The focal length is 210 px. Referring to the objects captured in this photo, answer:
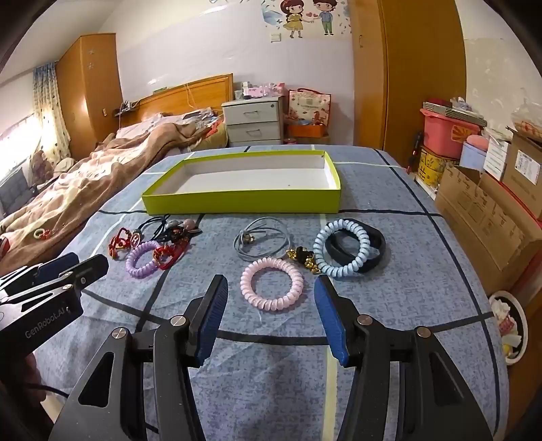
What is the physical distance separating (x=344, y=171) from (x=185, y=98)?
1.894 metres

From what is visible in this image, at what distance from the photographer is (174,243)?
0.215m

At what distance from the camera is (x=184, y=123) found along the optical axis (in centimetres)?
135.3

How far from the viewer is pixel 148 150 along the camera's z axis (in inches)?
31.51

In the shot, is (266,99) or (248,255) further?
(266,99)

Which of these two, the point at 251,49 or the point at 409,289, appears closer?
the point at 409,289

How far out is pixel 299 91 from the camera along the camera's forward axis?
1.413 metres

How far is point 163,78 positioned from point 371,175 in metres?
2.261

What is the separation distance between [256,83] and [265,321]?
6.261 feet

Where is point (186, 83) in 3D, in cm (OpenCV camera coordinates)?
(-77.7, -135.3, 149.3)

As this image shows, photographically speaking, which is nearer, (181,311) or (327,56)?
(181,311)

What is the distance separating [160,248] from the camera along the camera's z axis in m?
0.196

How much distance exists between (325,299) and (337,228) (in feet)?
0.349

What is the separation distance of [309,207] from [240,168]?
0.184 meters

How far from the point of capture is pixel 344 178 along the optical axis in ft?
1.053

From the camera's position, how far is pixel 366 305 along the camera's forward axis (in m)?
0.147

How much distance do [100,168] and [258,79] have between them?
1.427m

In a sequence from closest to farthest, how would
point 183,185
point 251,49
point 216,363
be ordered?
point 216,363 → point 183,185 → point 251,49

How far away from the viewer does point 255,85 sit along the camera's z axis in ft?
4.988

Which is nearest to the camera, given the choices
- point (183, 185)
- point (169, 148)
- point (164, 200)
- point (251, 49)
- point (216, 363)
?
point (216, 363)

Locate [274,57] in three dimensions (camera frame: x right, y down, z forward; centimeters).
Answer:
(4.3, -145.0, 133.8)

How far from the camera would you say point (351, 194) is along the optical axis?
0.279 metres

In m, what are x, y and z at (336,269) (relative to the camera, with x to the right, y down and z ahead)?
(0.058, 0.035, 0.170)
